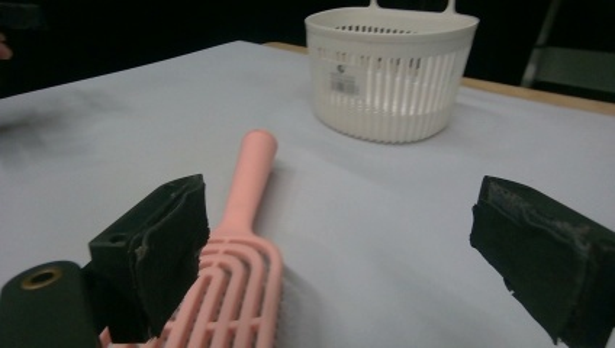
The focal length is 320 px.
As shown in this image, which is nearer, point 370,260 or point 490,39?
point 370,260

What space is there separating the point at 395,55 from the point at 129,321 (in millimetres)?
245

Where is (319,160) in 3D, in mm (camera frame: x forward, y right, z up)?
(287, 12, 12)

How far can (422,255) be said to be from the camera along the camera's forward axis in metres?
0.193

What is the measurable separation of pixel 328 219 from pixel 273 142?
7.6cm

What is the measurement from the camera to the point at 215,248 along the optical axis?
171 mm

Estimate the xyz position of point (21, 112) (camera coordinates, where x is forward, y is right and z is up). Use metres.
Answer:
(0.418, -0.381, 0.082)

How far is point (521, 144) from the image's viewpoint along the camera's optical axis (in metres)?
0.291

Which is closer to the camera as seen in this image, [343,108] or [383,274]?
[383,274]

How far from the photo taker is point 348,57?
0.266 metres

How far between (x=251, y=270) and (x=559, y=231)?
0.124 m

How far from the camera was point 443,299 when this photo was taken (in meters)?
0.168

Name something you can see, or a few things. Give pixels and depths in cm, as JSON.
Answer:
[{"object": "pink vented hairbrush", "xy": [237, 286], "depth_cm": 14.3}]

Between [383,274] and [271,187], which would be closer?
[383,274]

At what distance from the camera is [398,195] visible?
241 mm

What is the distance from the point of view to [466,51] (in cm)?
26.7

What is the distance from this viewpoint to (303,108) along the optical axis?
1.261ft

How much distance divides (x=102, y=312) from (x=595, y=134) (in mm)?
400
